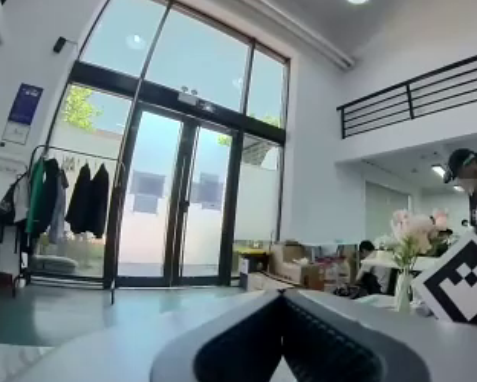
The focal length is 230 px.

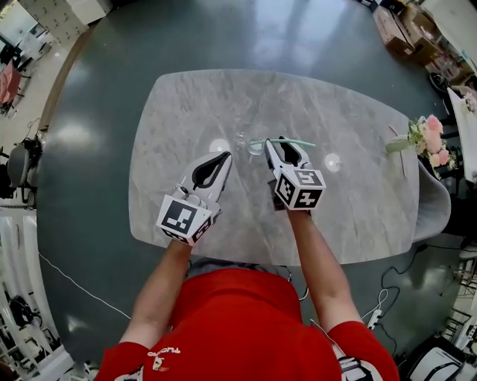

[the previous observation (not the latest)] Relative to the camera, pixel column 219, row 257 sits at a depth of 3.45m.
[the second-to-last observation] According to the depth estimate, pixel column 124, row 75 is 2.85m from the camera.
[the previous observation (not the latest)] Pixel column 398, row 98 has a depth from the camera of 3.38m.
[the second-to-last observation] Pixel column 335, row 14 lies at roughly 4.12m from the camera.
